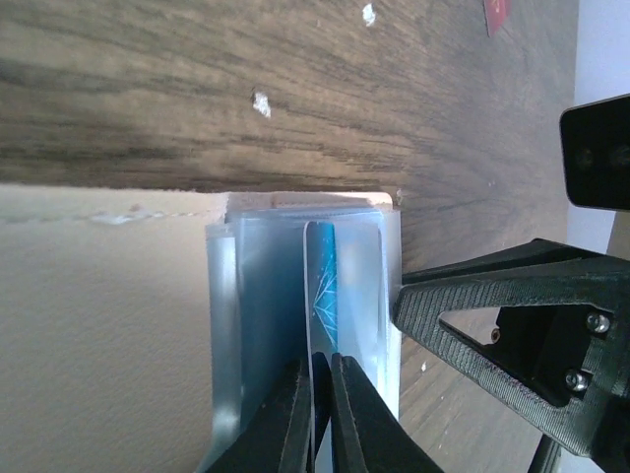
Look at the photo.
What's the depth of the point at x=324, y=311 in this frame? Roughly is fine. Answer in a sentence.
The picture puts the point at x=324, y=311 at a depth of 10 centimetres.
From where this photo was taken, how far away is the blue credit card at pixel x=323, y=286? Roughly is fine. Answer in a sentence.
The distance between the lens and the blue credit card at pixel x=323, y=286 is 11 centimetres.
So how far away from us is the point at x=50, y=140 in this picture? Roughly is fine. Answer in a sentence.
Seen from the camera, the point at x=50, y=140 lies at a depth of 6 centimetres.
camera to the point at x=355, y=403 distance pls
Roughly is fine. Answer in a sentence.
The point at x=355, y=403 sits 7 centimetres from the camera.
